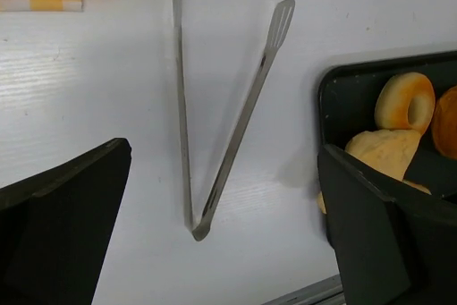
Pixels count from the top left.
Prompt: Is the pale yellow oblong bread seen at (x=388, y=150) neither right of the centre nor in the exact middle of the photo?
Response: No.

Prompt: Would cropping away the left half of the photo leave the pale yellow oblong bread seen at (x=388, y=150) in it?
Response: Yes.

